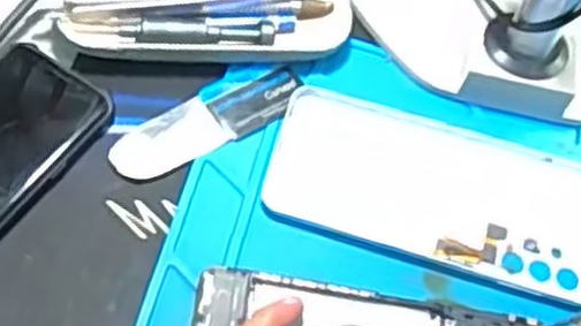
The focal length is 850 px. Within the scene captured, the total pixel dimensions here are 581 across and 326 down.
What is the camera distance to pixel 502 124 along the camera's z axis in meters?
0.473

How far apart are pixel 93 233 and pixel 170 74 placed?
0.109m

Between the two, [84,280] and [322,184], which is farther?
[322,184]

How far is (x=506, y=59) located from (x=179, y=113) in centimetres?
17.8

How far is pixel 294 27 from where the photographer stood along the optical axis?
0.475 m

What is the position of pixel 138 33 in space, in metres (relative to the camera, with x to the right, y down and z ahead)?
(-0.081, -0.069, 0.447)

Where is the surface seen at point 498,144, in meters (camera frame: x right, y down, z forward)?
(0.106, -0.010, 0.456)

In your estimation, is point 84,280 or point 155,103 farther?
point 155,103

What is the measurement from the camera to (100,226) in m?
0.406

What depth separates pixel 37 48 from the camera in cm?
45.1

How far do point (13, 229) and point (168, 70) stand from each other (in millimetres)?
127

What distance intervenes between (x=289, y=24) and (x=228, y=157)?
89mm

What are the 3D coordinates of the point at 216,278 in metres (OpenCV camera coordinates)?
(-0.034, 0.053, 0.392)

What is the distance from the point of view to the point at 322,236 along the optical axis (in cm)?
42.3

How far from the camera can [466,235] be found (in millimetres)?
433

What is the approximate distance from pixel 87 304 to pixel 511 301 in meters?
0.198

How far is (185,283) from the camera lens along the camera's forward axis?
15.62 inches

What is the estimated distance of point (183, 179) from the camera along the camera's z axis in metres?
0.427

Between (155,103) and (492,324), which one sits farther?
(155,103)

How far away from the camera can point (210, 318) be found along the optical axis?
1.256 feet
